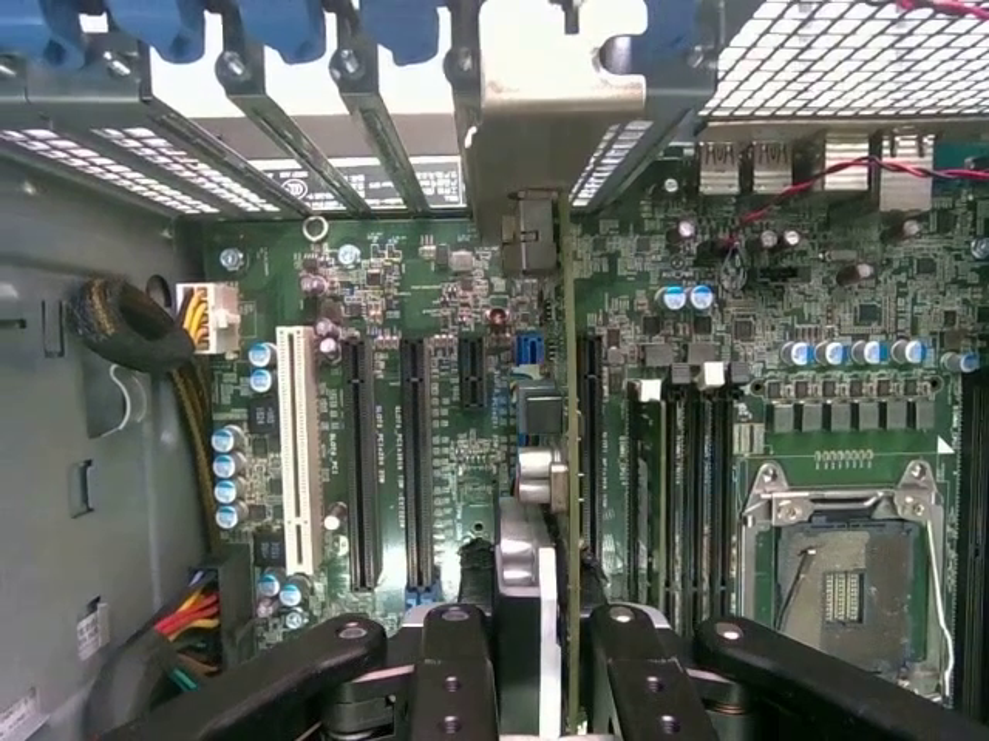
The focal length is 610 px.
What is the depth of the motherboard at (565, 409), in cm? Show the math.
True size ≈ 27.4 cm
Endpoints: (214, 384), (959, 439)
Size in pixels = √((959 − 214)² + (439 − 384)²) = 747 px
Depth = focal length × true size ÷ size in pixels = 610 × 27.4 ÷ 747 = 22.4 cm
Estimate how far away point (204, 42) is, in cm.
10.2
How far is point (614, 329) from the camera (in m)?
0.22
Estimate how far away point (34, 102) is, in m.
0.11
